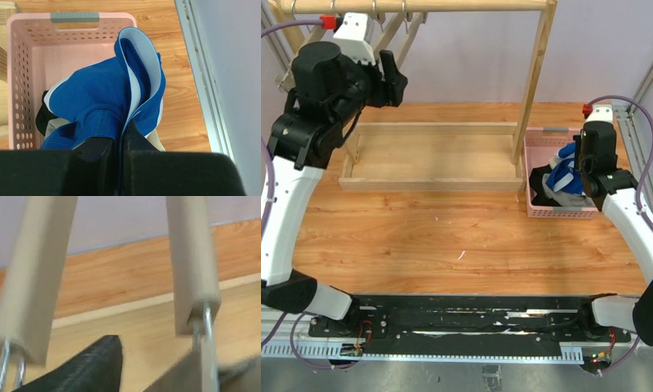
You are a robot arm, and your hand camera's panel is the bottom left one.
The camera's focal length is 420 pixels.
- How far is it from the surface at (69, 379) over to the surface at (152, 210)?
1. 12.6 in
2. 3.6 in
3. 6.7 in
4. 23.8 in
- 4
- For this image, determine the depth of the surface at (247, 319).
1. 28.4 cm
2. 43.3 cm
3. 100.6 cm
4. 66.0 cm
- 4
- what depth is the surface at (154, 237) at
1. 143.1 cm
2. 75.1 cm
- 2
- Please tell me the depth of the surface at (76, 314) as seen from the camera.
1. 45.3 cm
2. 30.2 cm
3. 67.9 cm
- 3
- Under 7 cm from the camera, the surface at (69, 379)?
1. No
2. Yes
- 1
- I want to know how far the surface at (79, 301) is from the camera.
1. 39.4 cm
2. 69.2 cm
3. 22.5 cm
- 2
